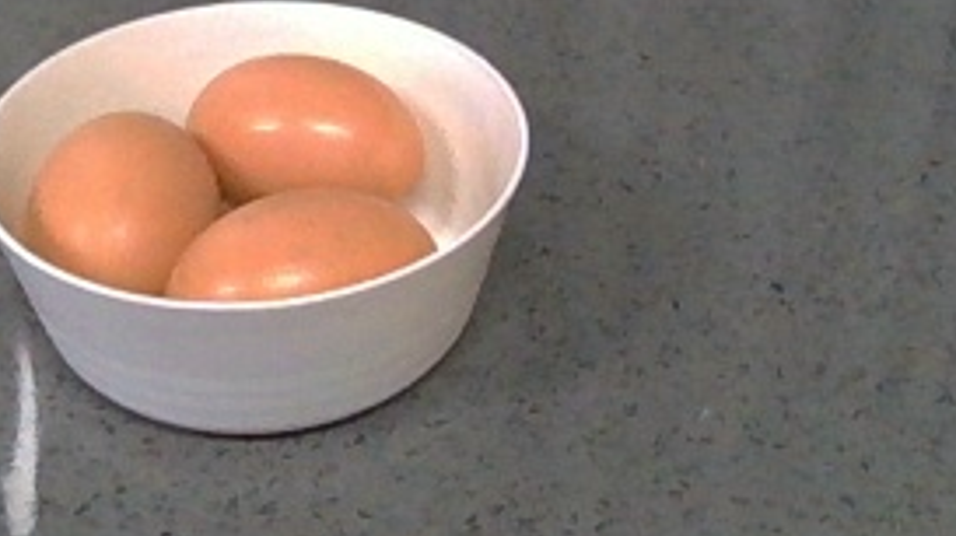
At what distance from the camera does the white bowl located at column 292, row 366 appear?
Its depth is about 26.4 cm.
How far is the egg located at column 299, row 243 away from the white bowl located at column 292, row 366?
Roughly 2.4 cm.
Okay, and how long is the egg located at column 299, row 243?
About 5.0 cm, I think.
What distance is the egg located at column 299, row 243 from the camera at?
Around 27.1 cm.
